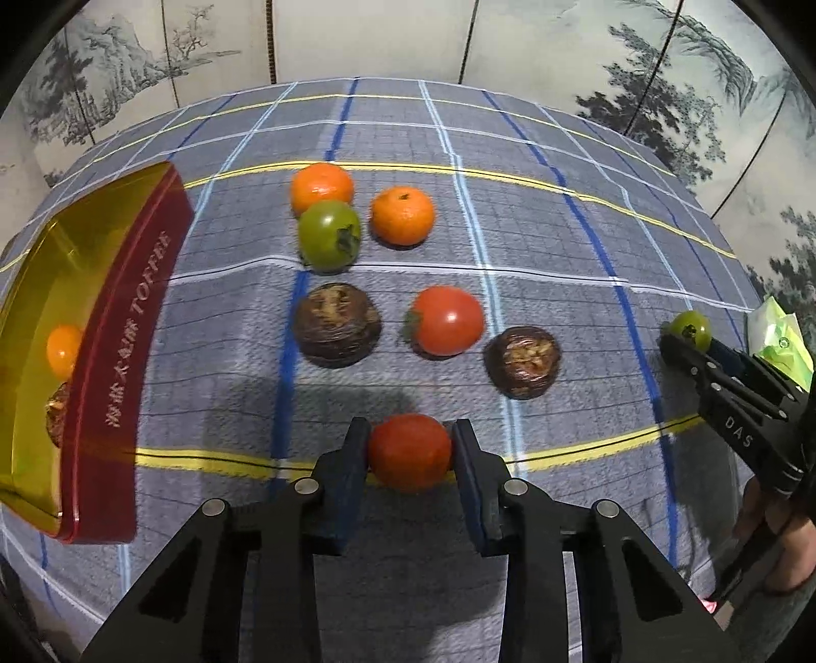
Sliding the orange fruit located at (321, 180) toward the red tomato located at (446, 319)? Push it right or left, as the camera sees it?
=> right
A vertical partition drawn in the image halfway between the red tomato located at (446, 319) and the orange fruit located at (321, 180) splits the picture in two. Which part holds the red tomato located at (446, 319): left or right?
=> right
